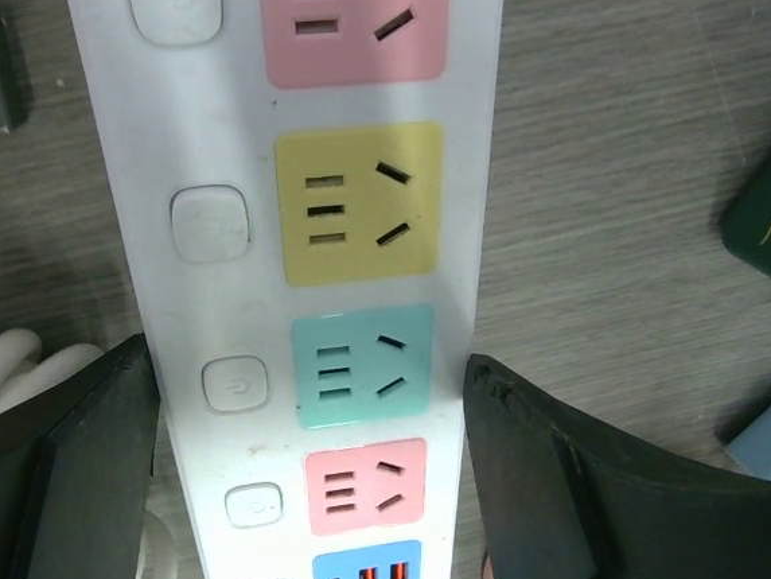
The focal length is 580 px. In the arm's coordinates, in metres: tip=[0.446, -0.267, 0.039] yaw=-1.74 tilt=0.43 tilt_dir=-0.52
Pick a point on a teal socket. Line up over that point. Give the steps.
Teal socket: at (362, 365)
Spot straight below the gripper: (319, 359)
Offset right in the image ≈ 0.006 m
Offset up in the image ≈ 0.012 m
Image right, in the arm's axes = (cos(yaw), sin(yaw)) = (cos(-1.74), sin(-1.74)) = (-0.168, -0.986)
Image up, in the arm's axes = (-sin(yaw), cos(yaw)) = (0.986, -0.168)
Move = offset right · image right + offset up · image up = 0.006 · (-0.168, -0.986) + 0.012 · (0.986, -0.168) = (0.011, -0.008) m
New position = tip + move = (0.446, -0.267) + (0.011, -0.008) = (0.457, -0.275) m
Distance to move = √(0.011² + (-0.008)²) = 0.014 m
Lined up before moving (within 0.02 m)? 0.014 < 0.02, so yes
